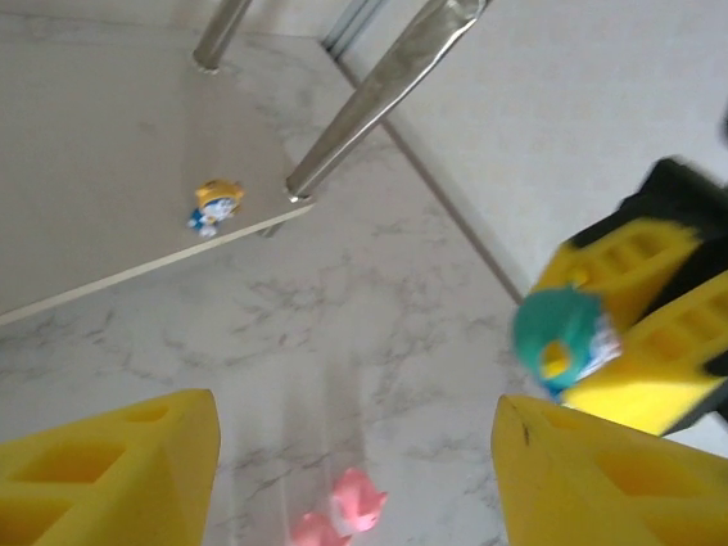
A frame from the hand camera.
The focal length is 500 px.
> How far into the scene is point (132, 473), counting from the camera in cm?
The camera is 6 centimetres from point (132, 473).
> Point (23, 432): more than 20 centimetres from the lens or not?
Yep
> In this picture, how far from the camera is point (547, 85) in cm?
71 centimetres, roughly.
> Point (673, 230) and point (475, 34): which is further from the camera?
That would be point (475, 34).
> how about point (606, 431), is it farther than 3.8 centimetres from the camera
Yep
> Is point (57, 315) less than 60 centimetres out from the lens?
Yep
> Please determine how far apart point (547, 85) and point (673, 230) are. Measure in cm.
The distance is about 62 centimetres.
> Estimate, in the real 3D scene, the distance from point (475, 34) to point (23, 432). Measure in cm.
Just about 73 centimetres.
